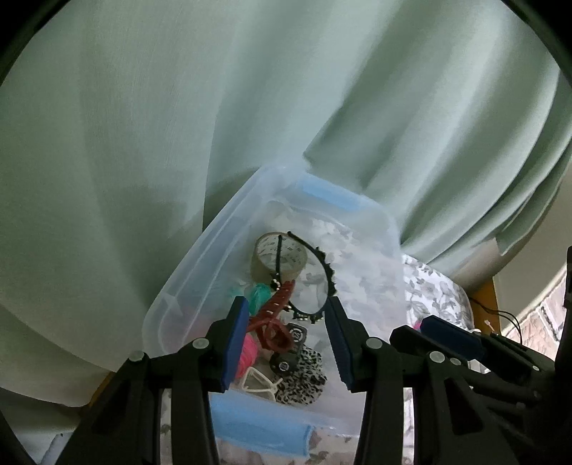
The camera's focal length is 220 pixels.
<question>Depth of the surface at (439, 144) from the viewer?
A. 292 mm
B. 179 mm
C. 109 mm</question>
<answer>A</answer>
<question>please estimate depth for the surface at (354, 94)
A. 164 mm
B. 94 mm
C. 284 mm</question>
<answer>C</answer>
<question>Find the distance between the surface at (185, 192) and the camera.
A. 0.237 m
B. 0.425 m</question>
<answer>A</answer>
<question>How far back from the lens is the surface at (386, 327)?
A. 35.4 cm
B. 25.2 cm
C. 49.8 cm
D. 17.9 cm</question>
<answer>A</answer>
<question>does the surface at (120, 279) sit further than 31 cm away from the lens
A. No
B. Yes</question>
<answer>A</answer>
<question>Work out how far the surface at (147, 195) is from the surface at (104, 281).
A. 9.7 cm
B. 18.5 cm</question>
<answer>A</answer>
